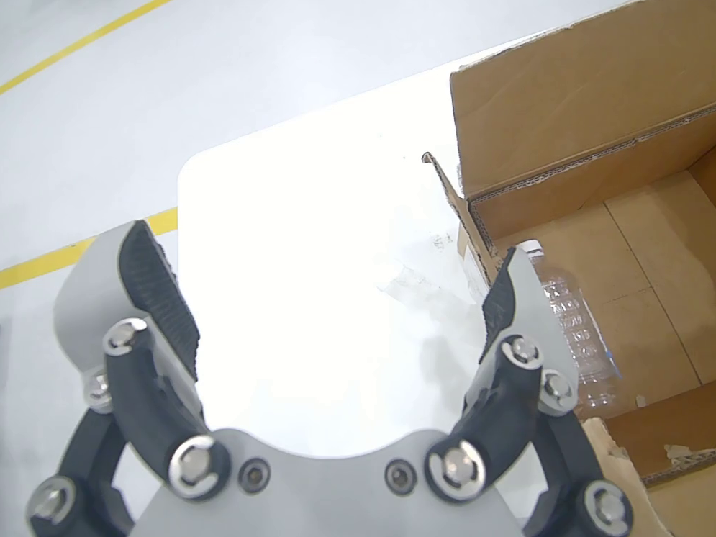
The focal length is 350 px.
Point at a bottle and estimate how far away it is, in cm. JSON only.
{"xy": [599, 376], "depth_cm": 35.6}
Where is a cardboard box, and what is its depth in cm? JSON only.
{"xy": [638, 139], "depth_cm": 27.7}
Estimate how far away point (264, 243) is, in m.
0.53
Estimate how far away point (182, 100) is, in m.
1.59
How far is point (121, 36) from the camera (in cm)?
193.2
